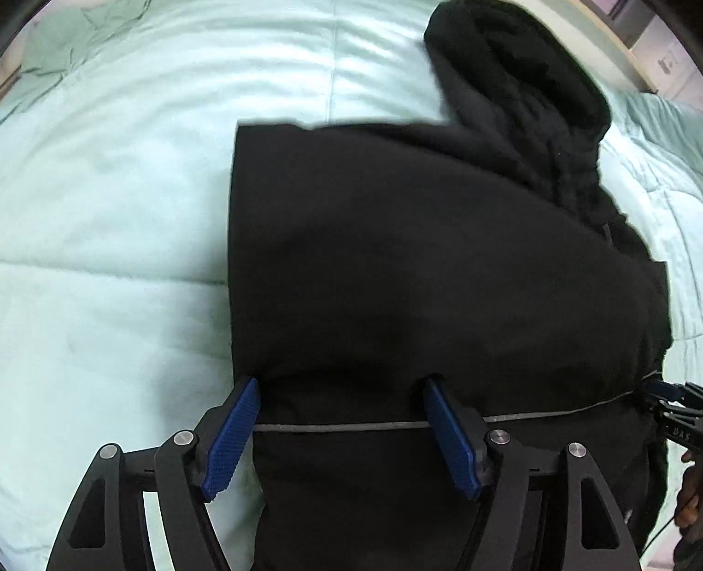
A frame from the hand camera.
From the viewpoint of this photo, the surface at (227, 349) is 13.4 cm away.
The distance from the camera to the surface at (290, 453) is 10.5 cm.
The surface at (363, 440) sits 10.7 cm from the camera.
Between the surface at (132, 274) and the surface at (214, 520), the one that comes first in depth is the surface at (214, 520).
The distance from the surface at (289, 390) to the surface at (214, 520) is 9.5 cm.
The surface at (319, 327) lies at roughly 10.7 cm from the camera.
